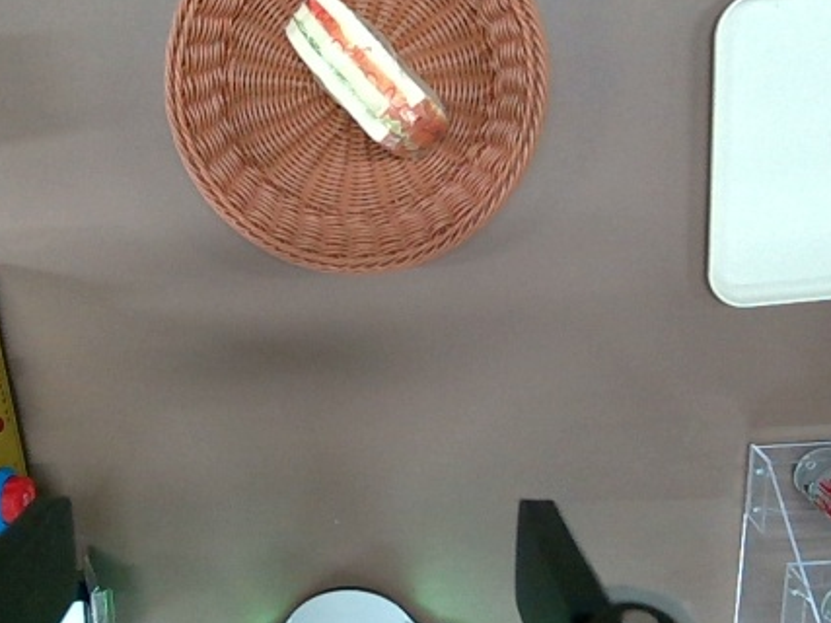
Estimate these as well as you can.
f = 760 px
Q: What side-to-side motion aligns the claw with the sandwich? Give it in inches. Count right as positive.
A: 0.7
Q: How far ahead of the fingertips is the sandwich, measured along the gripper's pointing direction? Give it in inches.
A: 15.7
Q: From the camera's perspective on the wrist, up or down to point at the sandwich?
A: up
